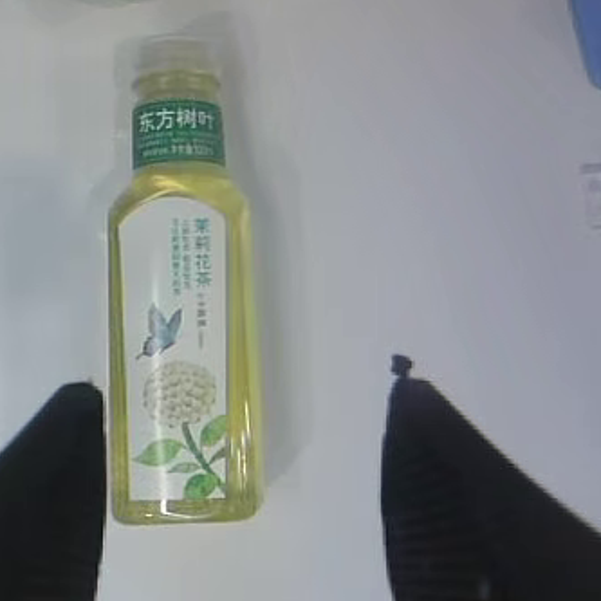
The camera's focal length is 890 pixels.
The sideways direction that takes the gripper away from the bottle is right.
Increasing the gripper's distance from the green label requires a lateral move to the right.
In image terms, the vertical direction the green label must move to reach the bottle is down.
